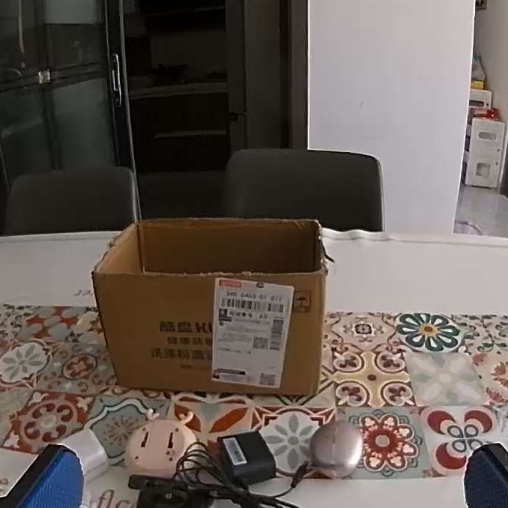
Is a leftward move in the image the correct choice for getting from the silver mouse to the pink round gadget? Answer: yes
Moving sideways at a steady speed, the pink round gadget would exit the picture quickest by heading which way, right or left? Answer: left
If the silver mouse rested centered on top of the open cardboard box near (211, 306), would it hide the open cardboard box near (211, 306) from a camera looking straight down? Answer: no
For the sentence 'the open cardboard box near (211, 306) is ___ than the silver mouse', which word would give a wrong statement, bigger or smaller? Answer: smaller
